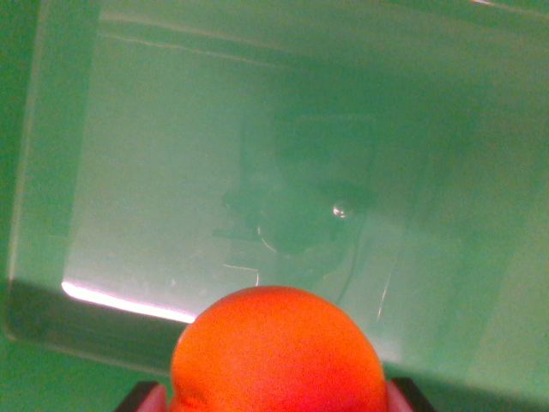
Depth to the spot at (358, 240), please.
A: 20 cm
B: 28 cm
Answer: B
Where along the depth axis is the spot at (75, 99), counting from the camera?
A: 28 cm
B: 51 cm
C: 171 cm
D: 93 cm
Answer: A
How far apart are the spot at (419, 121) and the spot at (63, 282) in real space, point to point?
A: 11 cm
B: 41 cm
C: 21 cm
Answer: C
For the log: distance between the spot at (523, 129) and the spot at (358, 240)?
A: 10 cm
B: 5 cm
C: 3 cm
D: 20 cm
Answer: A
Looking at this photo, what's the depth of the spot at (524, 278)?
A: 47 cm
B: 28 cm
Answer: B
